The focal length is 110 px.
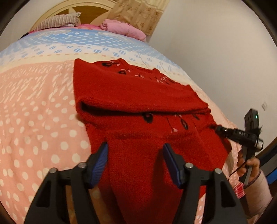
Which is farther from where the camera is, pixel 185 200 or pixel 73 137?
pixel 73 137

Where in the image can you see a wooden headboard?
(83, 10)

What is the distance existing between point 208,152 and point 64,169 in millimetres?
254

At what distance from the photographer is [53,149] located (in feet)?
0.297

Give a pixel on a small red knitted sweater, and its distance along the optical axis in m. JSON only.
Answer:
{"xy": [138, 96], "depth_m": 0.180}

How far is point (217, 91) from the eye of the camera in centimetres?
110.4

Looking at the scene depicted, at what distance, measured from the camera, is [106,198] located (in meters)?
0.079

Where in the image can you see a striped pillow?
(60,21)

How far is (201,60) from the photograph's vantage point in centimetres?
122.5

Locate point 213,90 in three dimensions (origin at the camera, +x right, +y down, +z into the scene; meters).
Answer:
(1.109, -0.390, 1.155)

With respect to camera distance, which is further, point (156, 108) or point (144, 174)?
point (156, 108)

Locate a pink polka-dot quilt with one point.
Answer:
(34, 120)

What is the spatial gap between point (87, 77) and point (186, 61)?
6.106ft

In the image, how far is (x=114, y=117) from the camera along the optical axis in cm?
14.2

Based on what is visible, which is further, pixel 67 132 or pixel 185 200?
pixel 67 132

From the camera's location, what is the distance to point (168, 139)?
0.498 feet

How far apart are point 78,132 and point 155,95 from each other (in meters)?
0.154

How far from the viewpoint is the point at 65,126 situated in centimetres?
11.6

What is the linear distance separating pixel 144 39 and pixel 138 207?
5.004 feet

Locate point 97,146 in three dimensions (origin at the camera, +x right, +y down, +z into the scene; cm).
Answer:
(-4.3, 3.3, 11.2)

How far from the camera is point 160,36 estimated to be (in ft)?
5.059
